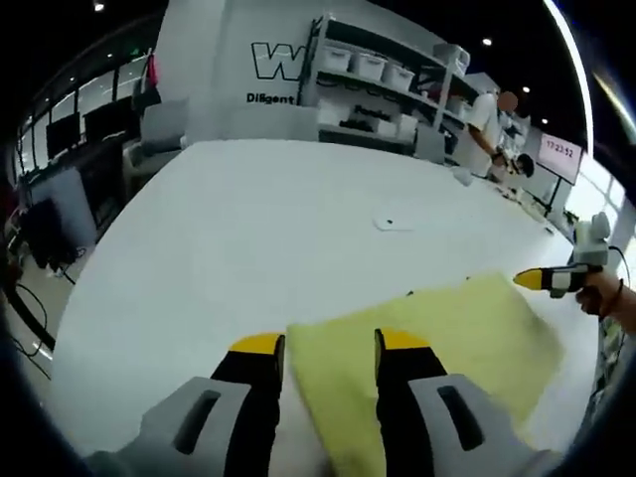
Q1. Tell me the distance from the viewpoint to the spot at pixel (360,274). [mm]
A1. Estimated at 234 millimeters.

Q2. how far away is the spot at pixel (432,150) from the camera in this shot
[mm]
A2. The camera is 1960 millimeters from the spot at pixel (432,150).

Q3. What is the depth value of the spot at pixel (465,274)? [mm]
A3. I'd say 260 millimeters.

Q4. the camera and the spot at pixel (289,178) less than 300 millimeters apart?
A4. Nope

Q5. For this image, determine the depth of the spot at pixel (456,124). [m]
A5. I'd say 2.534 meters.

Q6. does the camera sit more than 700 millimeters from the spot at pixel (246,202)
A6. Nope

